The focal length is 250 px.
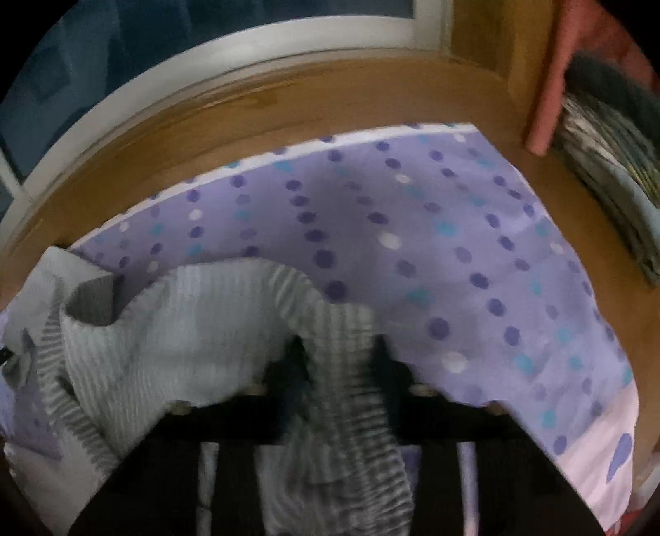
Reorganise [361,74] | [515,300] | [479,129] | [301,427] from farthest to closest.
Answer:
[479,129] → [361,74] → [515,300] → [301,427]

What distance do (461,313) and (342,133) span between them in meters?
0.214

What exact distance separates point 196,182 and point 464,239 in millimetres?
264

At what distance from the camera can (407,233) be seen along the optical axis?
176 millimetres

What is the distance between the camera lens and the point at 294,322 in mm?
136

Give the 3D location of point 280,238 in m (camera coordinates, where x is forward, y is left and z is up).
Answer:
(0.188, 0.039, 0.028)

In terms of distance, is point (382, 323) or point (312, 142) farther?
point (312, 142)

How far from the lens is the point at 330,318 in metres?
0.133

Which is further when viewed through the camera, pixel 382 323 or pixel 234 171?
pixel 234 171

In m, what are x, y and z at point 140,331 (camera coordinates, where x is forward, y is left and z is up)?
(0.140, 0.137, -0.040)

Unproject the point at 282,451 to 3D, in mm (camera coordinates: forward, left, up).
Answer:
(103, 25, -88)

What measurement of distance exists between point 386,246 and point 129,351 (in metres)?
0.202

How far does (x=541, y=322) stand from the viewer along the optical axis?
0.432 ft

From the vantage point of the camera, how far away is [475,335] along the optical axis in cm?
13.5

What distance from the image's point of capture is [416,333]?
14.1 centimetres

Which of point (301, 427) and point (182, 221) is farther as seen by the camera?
point (182, 221)

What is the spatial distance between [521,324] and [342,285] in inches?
5.02

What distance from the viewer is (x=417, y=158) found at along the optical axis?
217 mm

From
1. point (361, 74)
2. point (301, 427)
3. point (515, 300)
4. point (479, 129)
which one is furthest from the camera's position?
point (479, 129)

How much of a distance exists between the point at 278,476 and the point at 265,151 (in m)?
0.274

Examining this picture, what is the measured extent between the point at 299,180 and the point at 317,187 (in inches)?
0.83

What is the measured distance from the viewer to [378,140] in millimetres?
234

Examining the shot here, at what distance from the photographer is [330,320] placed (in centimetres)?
13.2
